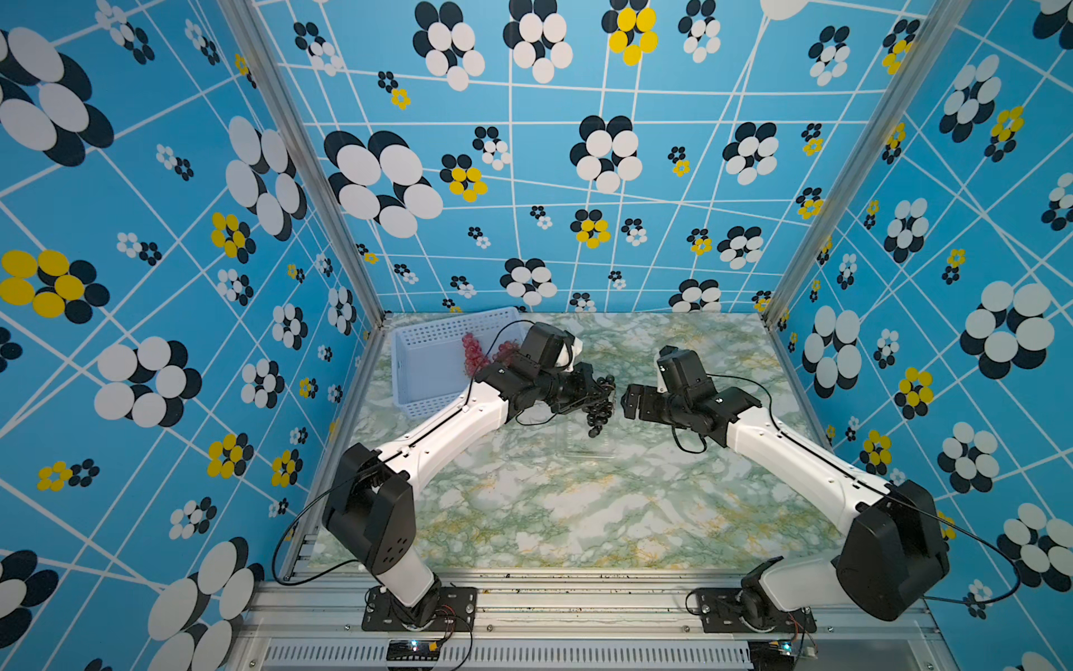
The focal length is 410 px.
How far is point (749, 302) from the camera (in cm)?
122.8
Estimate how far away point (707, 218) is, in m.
1.026
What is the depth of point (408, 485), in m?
0.439
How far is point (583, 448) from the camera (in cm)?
96.4
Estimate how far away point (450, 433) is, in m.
0.514
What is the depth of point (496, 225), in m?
1.050
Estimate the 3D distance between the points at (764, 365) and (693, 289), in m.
0.287
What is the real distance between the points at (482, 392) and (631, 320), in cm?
75.6
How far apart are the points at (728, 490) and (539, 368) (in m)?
0.562
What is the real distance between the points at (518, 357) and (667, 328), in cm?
66.5
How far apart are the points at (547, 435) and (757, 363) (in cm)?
61.1
